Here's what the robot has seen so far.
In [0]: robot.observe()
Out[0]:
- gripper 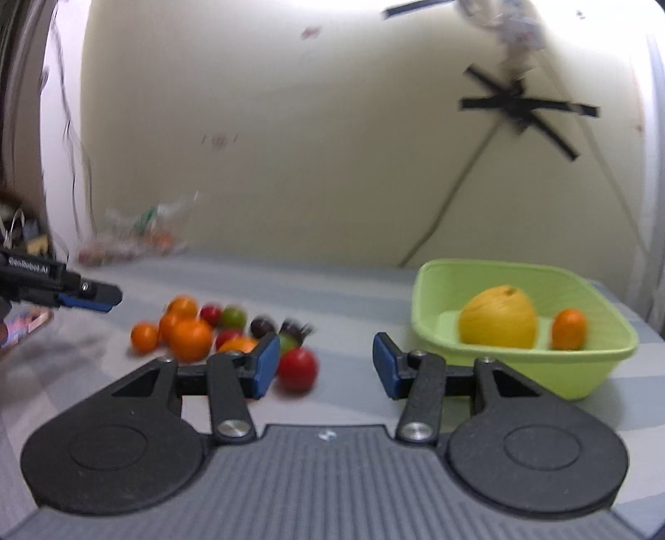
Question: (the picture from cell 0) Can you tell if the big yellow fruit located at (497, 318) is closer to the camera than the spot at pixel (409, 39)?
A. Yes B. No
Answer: A. Yes

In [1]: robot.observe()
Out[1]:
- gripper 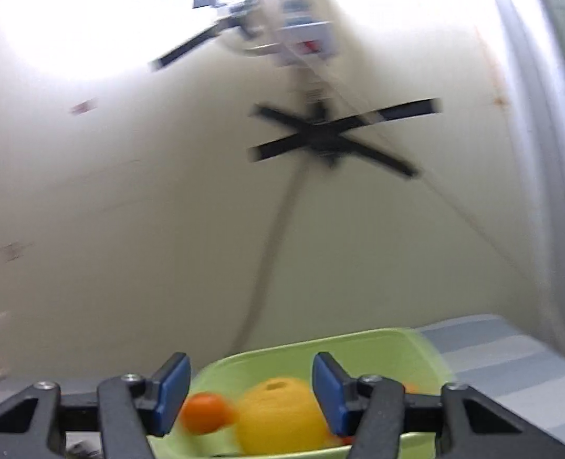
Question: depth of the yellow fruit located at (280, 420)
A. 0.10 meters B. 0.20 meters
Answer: B. 0.20 meters

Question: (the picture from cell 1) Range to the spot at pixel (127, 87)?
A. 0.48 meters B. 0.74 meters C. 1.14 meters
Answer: A. 0.48 meters

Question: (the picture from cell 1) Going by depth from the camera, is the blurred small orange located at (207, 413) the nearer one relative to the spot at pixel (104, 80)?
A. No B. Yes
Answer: B. Yes

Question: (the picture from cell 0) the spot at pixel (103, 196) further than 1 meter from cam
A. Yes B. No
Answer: B. No

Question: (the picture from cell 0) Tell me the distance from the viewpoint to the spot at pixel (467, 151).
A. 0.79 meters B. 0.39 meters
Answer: B. 0.39 meters

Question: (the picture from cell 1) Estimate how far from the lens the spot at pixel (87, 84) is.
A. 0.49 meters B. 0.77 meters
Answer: A. 0.49 meters

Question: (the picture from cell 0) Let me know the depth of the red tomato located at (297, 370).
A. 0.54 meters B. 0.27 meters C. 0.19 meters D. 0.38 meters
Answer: C. 0.19 meters

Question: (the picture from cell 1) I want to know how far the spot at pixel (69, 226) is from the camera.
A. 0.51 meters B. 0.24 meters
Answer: A. 0.51 meters

